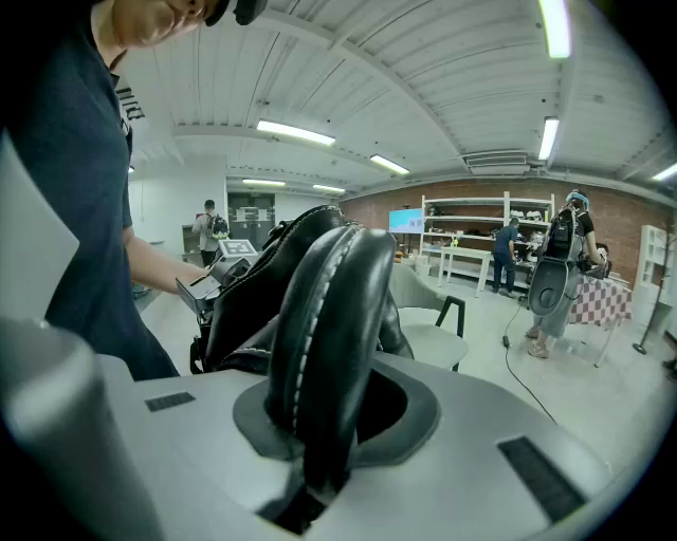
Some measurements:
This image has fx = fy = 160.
What's the depth of pixel [416, 180] in this frame? -> 4.25 m
Pixel [220, 192] is how far from the camera? -> 2.95 m
Length of the straight line joining pixel [416, 180] and pixel [432, 184]? -> 0.52 m
